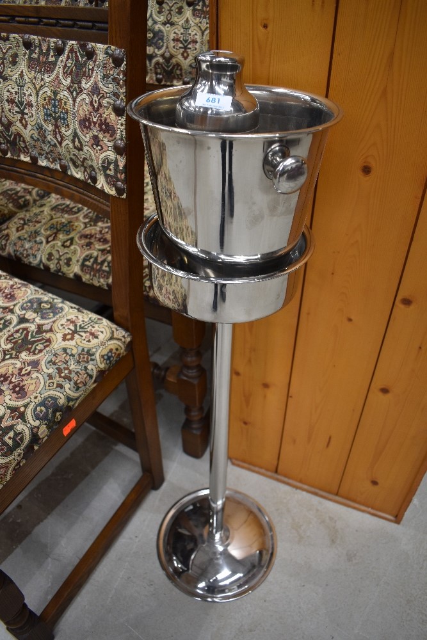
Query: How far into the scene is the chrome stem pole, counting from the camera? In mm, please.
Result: Around 966 millimetres
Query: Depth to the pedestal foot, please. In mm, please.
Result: Around 1115 millimetres
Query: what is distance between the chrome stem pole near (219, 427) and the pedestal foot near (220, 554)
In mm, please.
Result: Around 285 millimetres
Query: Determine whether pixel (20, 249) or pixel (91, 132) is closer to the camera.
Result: Pixel (91, 132)
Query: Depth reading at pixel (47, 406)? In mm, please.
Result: Around 856 millimetres
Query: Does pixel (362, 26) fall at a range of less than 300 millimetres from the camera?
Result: No
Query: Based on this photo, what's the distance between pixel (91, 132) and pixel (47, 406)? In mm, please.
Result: Around 364 millimetres
